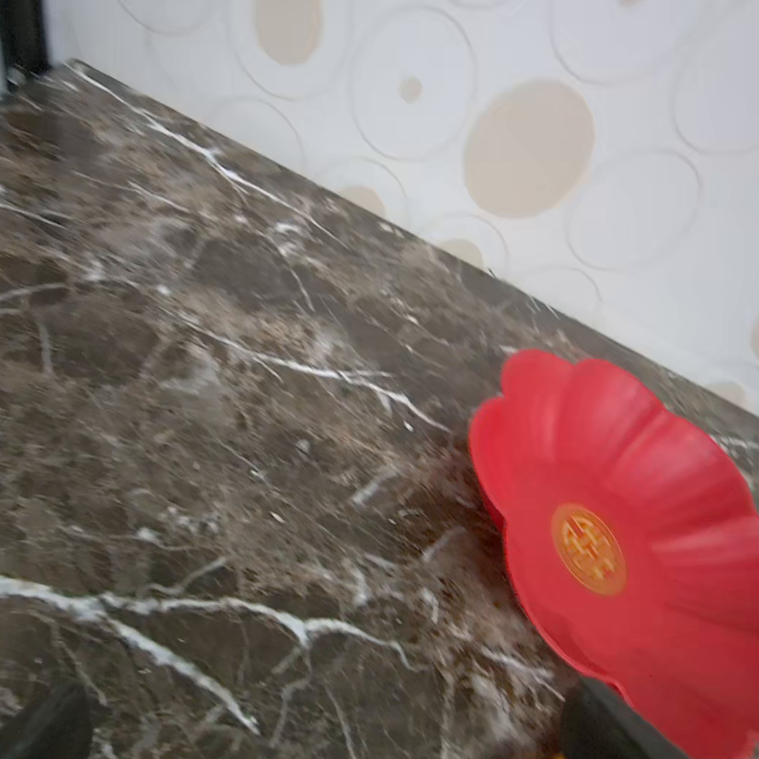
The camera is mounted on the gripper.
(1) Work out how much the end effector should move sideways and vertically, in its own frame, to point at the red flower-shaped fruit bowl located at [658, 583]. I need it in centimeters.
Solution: right: 24.2 cm, then down: 15.8 cm
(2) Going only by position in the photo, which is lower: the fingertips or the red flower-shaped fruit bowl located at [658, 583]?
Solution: the fingertips
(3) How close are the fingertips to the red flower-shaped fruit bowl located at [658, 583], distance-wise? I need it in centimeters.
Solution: 35.3 cm
